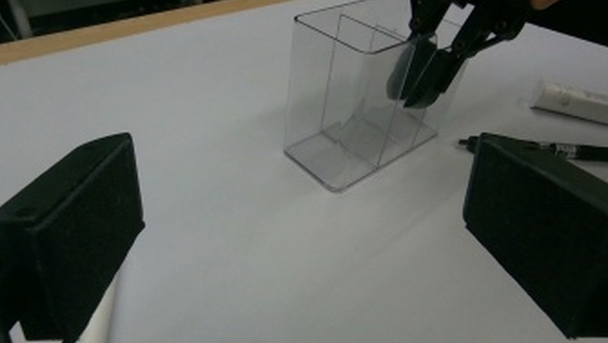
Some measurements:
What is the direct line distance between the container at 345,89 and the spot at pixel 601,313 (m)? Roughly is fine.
Somewhere around 0.17 m.
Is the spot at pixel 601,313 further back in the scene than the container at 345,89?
no
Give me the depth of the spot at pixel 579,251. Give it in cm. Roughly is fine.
I'd say 7 cm.
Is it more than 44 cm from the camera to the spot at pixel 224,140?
no
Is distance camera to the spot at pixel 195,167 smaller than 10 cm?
no
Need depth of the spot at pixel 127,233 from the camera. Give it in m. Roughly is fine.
It's 0.09 m away.
